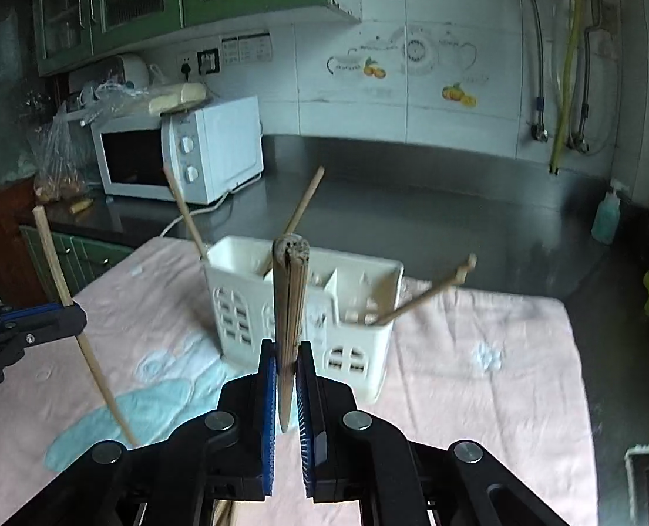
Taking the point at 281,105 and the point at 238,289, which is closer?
the point at 238,289

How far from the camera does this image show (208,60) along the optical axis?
1039mm

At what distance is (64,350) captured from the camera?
1.353 feet

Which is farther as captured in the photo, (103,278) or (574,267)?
(574,267)

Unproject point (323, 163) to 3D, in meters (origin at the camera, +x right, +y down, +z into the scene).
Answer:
(0.002, -0.311, 1.103)

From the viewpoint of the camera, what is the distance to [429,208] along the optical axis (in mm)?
889

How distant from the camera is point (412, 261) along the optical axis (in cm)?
66.1

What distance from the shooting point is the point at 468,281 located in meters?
0.604

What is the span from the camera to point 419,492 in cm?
5.7

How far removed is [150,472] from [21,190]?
1461 millimetres

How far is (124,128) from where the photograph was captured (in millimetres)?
848

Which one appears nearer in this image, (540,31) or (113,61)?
(540,31)

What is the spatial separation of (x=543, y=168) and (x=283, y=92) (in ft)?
2.685

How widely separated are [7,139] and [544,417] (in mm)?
1707

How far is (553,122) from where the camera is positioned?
819 millimetres

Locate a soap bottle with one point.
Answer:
(607, 211)

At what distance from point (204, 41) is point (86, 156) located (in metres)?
0.592

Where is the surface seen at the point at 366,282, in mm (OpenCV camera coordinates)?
(42, 20, 365)

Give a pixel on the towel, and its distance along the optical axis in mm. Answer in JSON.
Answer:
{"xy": [488, 390], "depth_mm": 381}
